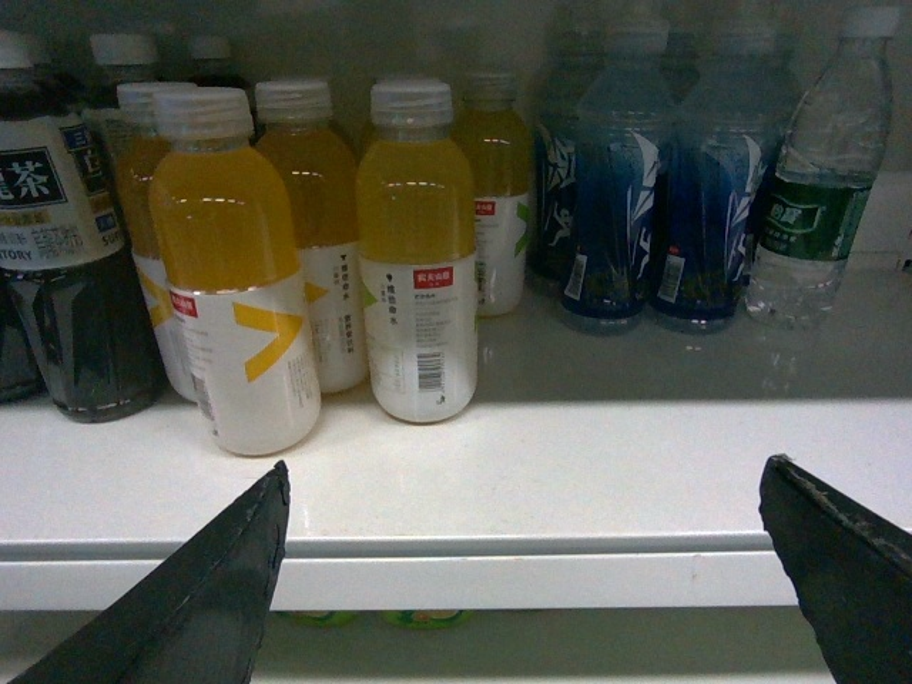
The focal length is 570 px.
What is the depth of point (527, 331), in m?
0.449
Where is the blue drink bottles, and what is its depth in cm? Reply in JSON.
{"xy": [627, 187], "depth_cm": 40.1}
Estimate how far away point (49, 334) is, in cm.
33.0
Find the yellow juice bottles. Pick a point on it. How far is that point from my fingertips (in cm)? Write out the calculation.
Where the fingertips would meet: at (517, 483), depth ~ 10.1 cm
Yellow juice bottles: at (415, 242), depth ~ 29.5 cm
Forward = object depth - fingertip depth = 29.5 - 10.1 = 19.4 cm
Right of the fingertips ~ -3.5 cm
Down from the fingertips ~ -8.0 cm
Straight-line distance = sqrt(forward**2 + right**2 + down**2) = sqrt(19.4**2 + (-3.5)**2 + (-8.0)**2) = 21.3 cm
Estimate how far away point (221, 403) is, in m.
0.305
